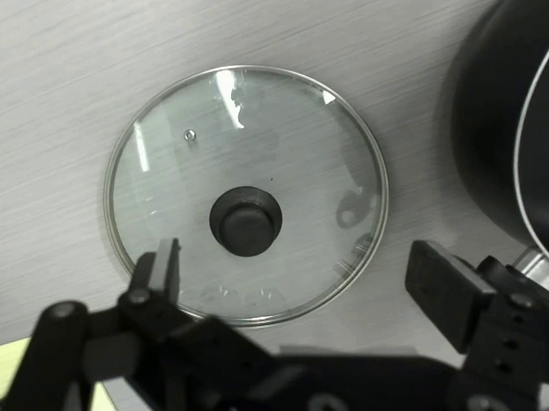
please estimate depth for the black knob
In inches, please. 12.4in
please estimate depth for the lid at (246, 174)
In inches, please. 14.6in
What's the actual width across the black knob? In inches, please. 2.2in
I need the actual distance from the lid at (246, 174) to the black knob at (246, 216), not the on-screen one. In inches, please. 2.6in
